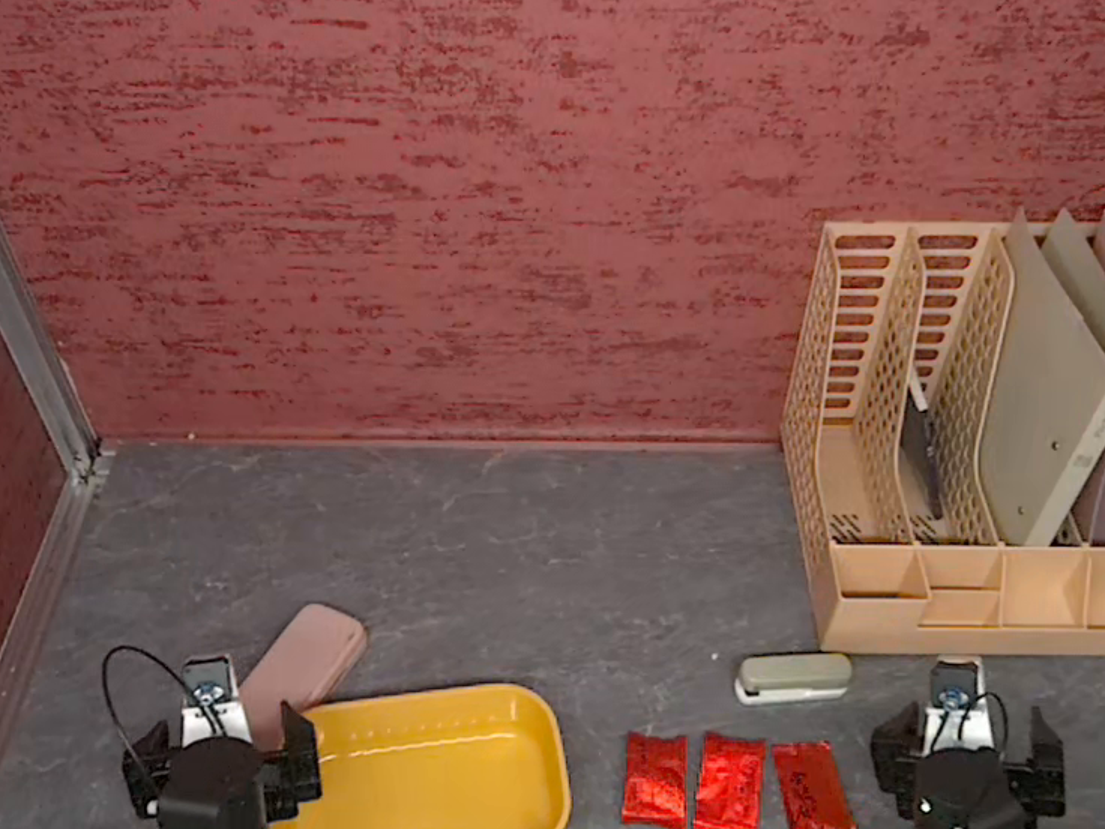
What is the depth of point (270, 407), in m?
1.240
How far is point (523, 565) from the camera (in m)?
1.133
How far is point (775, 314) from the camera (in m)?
1.133
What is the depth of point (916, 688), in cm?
103.9
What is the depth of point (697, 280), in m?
1.101
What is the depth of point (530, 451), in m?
1.245
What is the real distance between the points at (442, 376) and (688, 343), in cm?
27.1
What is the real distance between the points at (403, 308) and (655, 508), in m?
0.342
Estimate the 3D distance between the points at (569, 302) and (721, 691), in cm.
42.6
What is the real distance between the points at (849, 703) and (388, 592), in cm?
46.6
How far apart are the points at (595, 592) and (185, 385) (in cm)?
51.4
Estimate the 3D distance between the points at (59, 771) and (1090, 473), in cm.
95.1
